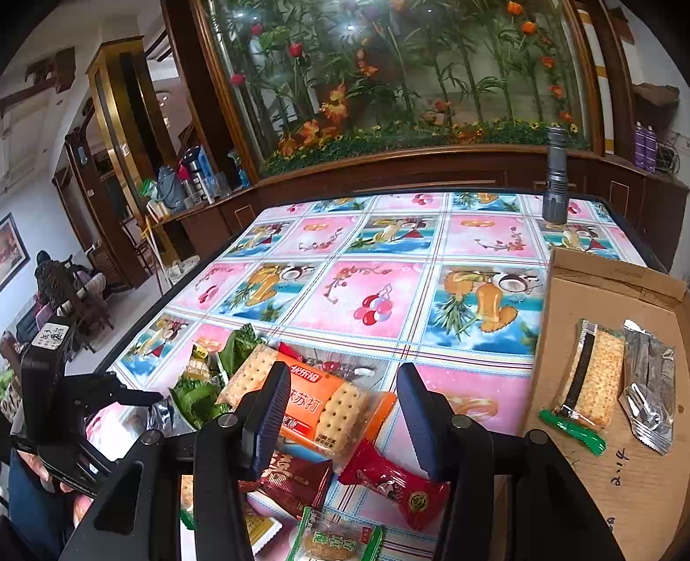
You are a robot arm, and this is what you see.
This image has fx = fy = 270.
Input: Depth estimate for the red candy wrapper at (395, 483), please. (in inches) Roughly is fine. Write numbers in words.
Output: five inches
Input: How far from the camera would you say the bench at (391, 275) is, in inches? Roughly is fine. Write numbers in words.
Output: thirteen inches
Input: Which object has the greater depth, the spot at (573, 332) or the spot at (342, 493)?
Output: the spot at (573, 332)
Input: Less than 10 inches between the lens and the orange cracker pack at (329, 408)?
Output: yes
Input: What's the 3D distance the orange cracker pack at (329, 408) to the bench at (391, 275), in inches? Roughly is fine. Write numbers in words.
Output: eight inches
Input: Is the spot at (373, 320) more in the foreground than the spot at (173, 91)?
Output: yes
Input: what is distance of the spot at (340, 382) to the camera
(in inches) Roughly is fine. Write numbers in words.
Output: seven inches
